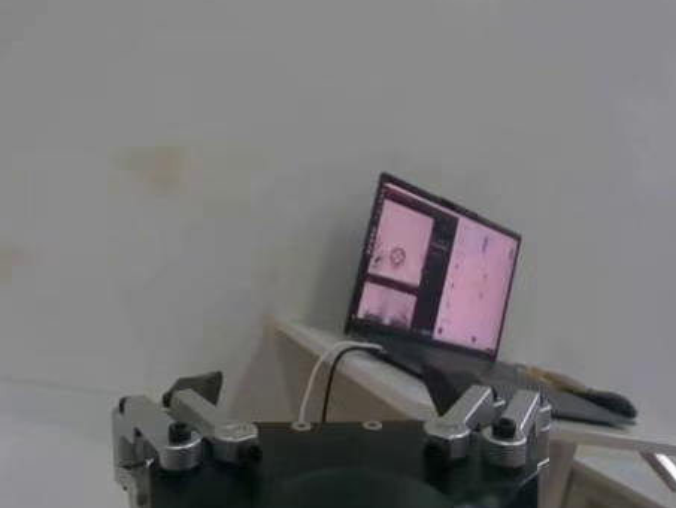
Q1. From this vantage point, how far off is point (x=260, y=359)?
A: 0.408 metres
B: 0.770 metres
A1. B: 0.770 metres

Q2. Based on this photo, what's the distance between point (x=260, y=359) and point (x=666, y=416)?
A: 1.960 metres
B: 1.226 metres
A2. B: 1.226 metres

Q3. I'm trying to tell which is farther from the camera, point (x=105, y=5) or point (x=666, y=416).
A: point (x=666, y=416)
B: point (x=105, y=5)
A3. A: point (x=666, y=416)

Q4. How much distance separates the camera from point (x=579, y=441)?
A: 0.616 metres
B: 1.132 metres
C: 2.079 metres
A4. A: 0.616 metres

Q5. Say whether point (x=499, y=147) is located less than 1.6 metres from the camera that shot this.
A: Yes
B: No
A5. A: Yes

